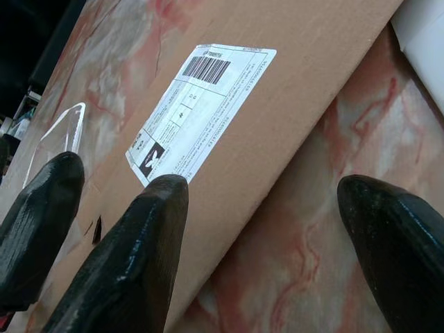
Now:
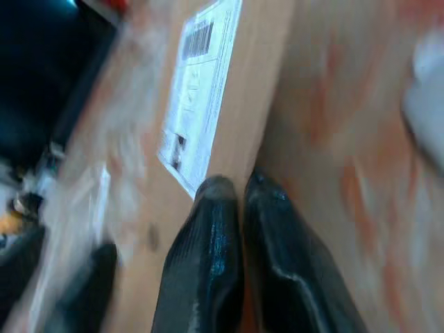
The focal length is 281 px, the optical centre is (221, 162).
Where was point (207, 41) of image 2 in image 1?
moved
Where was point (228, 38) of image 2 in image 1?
moved
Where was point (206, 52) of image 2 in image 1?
moved
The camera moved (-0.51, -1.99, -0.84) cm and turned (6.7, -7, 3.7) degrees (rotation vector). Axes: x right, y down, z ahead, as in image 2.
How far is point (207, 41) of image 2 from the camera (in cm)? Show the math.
In image 1: it moved, so can't triangulate
Depth ≈ 14.9 cm
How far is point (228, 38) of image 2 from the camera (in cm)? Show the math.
In image 1: it moved, so can't triangulate
Depth ≈ 12.8 cm
